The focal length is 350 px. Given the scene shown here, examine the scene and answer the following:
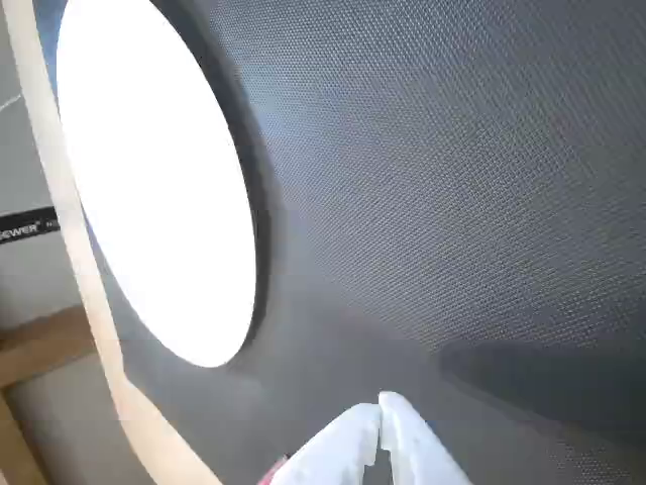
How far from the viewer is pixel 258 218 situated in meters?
0.148

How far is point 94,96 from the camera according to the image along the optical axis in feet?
0.641

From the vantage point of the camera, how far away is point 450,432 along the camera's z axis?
0.401ft

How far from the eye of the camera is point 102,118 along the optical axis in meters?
0.198

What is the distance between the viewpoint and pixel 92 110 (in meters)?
0.202

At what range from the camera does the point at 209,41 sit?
0.433ft

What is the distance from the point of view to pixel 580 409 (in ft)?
0.299

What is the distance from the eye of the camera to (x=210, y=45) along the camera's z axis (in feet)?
0.434

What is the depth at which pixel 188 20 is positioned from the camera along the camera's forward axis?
0.136m
